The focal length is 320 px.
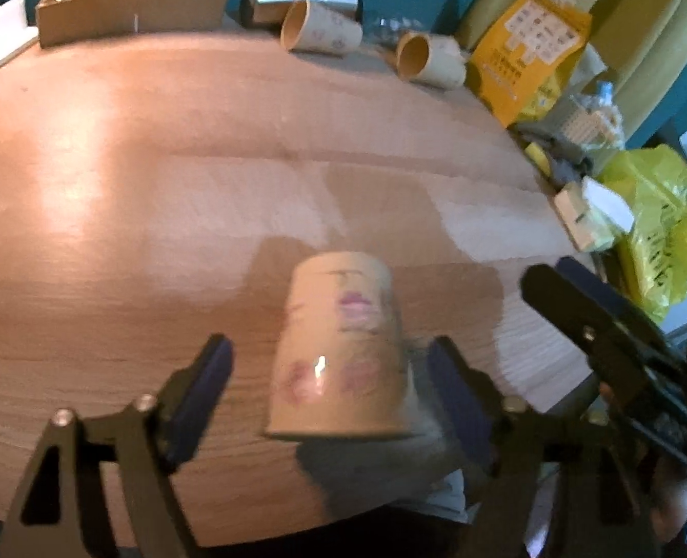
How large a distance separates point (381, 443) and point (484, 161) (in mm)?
339

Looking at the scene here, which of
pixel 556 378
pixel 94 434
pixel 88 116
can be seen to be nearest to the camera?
pixel 94 434

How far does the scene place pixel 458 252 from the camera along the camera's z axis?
0.25 meters

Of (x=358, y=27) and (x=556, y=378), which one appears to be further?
(x=358, y=27)

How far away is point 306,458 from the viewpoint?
0.479 feet

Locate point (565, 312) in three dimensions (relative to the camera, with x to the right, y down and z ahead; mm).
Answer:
(86, 14, 100)

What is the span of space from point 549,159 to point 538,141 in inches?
1.33

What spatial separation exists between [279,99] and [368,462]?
0.30 meters

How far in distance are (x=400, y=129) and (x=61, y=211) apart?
315 millimetres

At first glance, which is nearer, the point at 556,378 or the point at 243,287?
the point at 243,287

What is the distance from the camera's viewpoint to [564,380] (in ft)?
0.80

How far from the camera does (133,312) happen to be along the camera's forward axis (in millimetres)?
140

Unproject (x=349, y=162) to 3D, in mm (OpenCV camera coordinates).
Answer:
(6, -96, 248)

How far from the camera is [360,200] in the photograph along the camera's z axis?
234 mm

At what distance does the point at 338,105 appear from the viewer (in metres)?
0.28

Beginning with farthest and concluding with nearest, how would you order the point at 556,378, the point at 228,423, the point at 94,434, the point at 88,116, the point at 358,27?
the point at 358,27
the point at 556,378
the point at 88,116
the point at 228,423
the point at 94,434

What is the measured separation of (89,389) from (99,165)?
0.493 ft

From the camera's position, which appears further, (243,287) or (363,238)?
(363,238)

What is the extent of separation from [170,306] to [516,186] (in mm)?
397

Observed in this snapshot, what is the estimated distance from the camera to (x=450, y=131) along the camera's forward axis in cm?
34.5

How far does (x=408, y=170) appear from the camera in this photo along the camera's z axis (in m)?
0.27

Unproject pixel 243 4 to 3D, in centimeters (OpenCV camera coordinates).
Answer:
(-12.4, -35.2, 27.4)

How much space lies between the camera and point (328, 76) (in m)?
0.30
